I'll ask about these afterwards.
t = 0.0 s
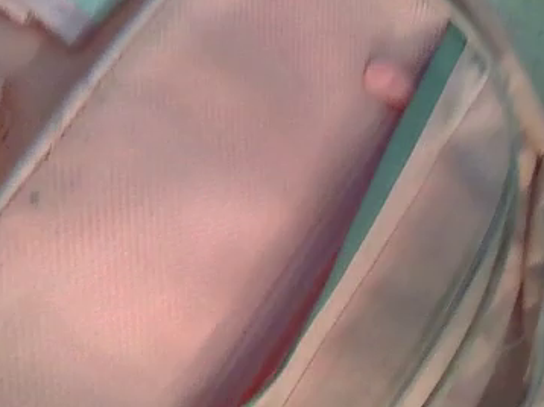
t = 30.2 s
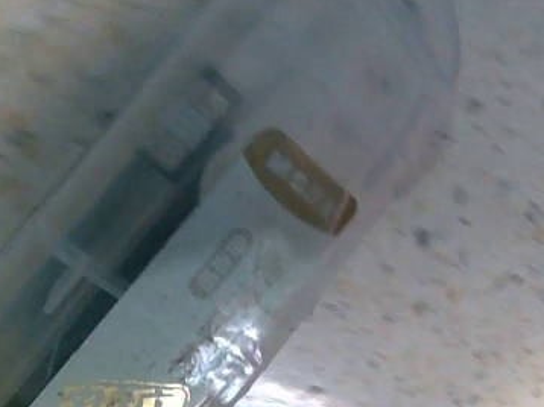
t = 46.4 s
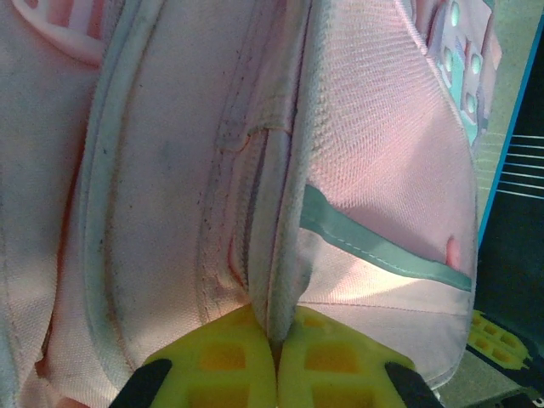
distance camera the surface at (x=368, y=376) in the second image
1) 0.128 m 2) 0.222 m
1)

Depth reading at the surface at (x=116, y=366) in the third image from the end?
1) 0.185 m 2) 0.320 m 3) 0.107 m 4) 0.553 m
1)

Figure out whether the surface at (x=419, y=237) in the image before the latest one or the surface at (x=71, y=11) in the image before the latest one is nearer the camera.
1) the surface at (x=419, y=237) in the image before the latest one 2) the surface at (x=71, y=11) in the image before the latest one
2)

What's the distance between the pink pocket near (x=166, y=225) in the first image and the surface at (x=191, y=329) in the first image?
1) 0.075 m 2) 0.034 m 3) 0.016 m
2)

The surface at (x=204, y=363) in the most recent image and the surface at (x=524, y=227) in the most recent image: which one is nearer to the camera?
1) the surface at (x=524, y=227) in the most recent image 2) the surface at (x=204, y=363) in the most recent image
2)

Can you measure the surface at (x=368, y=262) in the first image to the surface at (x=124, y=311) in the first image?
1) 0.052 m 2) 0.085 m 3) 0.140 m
2)

